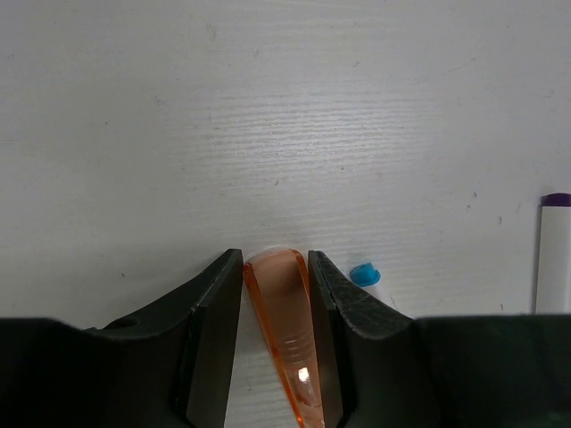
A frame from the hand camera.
(1) From where this photo was taken, how far away is the translucent orange marker at (283, 303)? Tell me briefly.
Solution: It's 15 centimetres away.
(2) Give me the direct distance from pixel (211, 238) to the translucent orange marker at (283, 303). Tell me briefly.
Solution: About 4 centimetres, straight-line.
(3) Which object has the greater depth, pixel (300, 275) or pixel (336, 340)? Tell me briefly.
Solution: The farther one is pixel (300, 275).
(4) Looking at this photo, what's the depth of pixel (423, 109)? Tell me briefly.
Solution: Pixel (423, 109) sits about 17 centimetres away.
(5) Checking: how far is pixel (9, 288) from pixel (336, 340)? Tell me briefly.
Solution: That's roughly 14 centimetres.
(6) Does the gap between the lens and pixel (9, 288) exceed 6 centimetres?
Solution: yes
(7) Measure the straight-line distance from pixel (423, 109) to pixel (305, 234). Tell me briefly.
Solution: I get 8 centimetres.
(8) Let me know whether pixel (305, 234) is farther from the camera than 20 centimetres.
Solution: no
